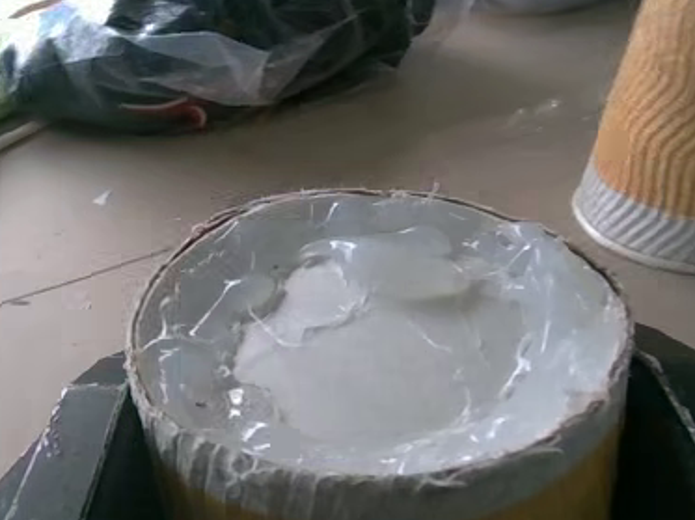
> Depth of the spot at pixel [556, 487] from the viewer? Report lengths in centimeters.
That's 6.6cm.
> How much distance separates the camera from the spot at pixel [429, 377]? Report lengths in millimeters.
The depth is 76mm.
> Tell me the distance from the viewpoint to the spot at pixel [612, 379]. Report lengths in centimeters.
It's roughly 7.1cm from the lens.
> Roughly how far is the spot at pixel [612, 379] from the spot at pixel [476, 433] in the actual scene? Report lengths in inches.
Roughly 0.6in.
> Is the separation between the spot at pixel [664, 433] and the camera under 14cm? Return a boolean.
True
